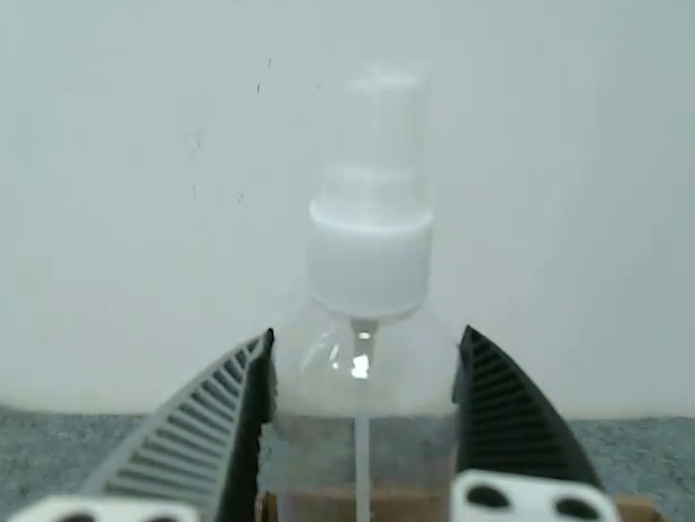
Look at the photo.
1. Does the surface at column 640, row 296 appear closer to the camera than the surface at column 235, row 57 in this picture?
a) No
b) Yes
a
2. 150 mm: is the surface at column 168, row 118 farther than that from the camera?
a) Yes
b) No
a
3. Compare the depth of the surface at column 203, row 459 and the surface at column 636, row 321. Which is farther?
a) the surface at column 636, row 321
b) the surface at column 203, row 459
a
